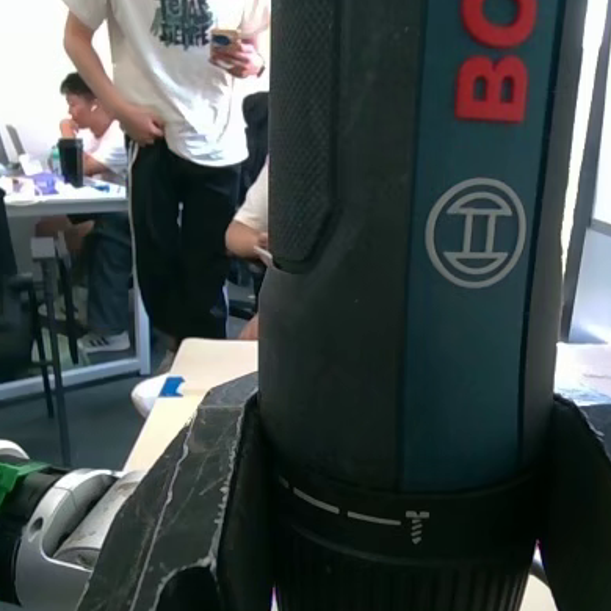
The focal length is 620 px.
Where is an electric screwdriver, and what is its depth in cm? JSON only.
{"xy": [425, 72], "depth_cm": 5.9}
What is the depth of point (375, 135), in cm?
6.1
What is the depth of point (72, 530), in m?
0.247
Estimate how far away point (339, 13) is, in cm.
6.0
